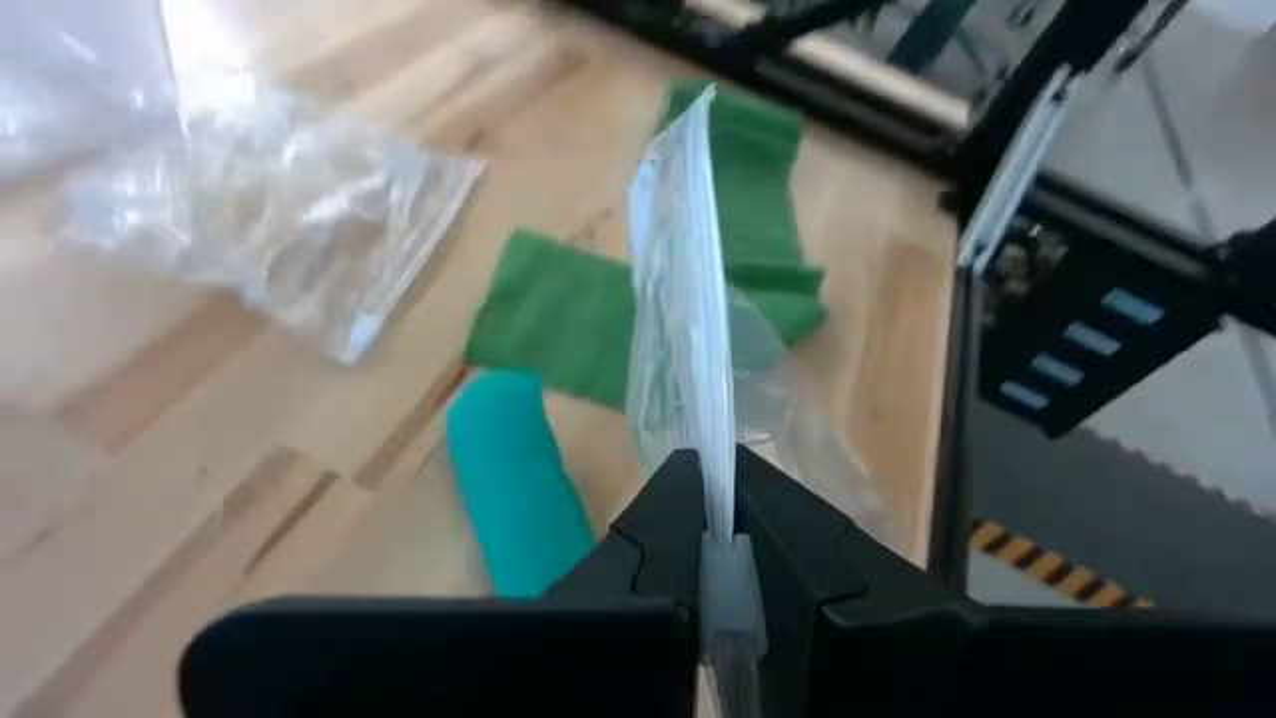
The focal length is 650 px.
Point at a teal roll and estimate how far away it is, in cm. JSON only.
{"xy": [525, 507], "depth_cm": 23.9}
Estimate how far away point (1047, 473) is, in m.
1.43
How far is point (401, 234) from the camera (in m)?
0.34
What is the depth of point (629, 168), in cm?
43.3
